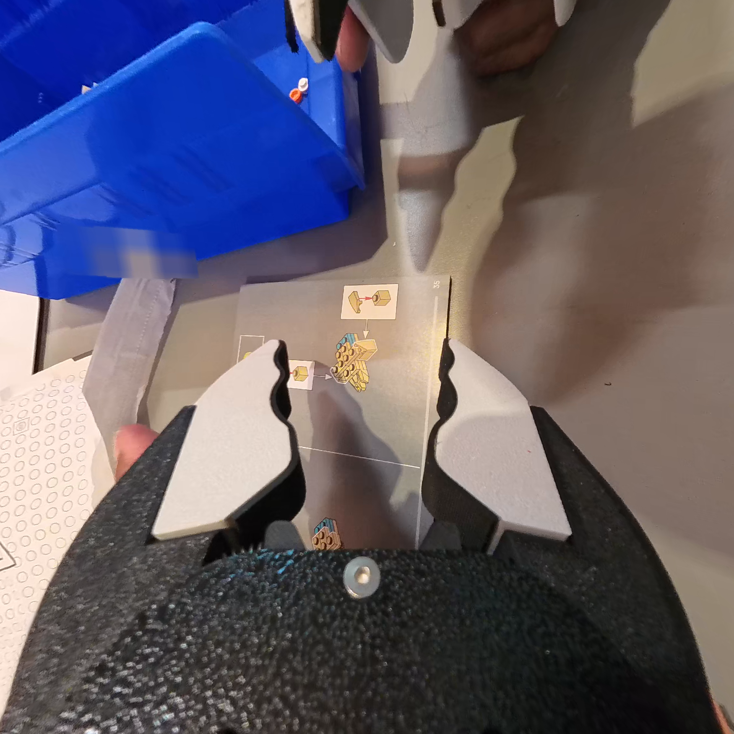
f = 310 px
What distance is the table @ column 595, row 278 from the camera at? The camera is 13.2 centimeters from the table @ column 595, row 278.
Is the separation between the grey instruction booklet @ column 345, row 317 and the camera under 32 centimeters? Yes.
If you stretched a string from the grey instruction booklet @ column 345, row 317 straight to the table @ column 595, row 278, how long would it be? Straight line: 11.6 centimeters.
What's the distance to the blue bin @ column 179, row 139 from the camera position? Depth: 10.9 centimeters.
